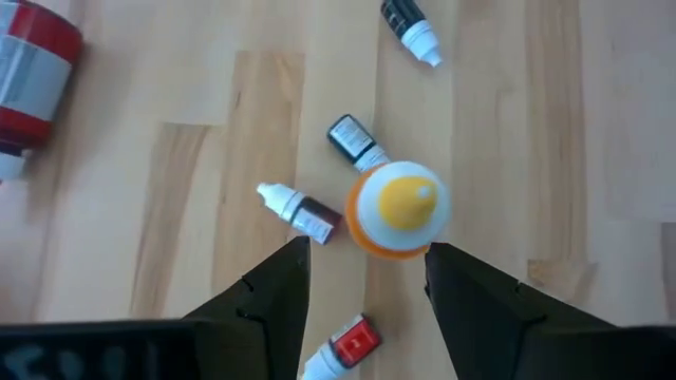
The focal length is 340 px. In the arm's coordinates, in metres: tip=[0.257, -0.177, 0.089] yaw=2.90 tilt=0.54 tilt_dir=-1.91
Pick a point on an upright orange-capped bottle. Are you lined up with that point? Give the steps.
Upright orange-capped bottle: pixel (399, 208)
Spot straight below the gripper: (372, 252)
Error right in the image ≈ 0.005 m
Error up in the image ≈ 0.012 m
Image right, in the arm's axes = (cos(yaw), sin(yaw)) = (cos(2.90), sin(2.90)) = (-0.971, 0.239)
Image up, in the arm's axes = (-sin(yaw), cos(yaw)) = (-0.239, -0.971)
Move = error right × image right + error up × image up = 0.005 × (-0.971, 0.239) + 0.012 × (-0.239, -0.971) = (-0.008, -0.010) m
New position = tip + move = (0.257, -0.177) + (-0.008, -0.010) = (0.249, -0.187) m
Distance to move = √((-0.008)² + (-0.010)²) = 0.013 m
Lined up (within 0.02 m)? 0.013 < 0.02, so yes
